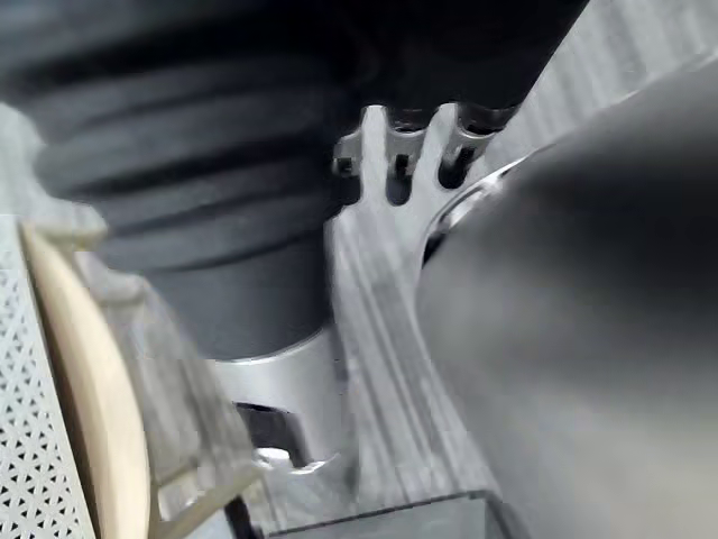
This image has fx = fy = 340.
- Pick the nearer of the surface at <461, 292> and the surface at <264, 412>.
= surface at <264, 412>
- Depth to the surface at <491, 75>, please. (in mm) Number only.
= 76
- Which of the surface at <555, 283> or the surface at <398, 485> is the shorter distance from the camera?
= surface at <555, 283>
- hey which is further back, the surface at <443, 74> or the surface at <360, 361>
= surface at <360, 361>
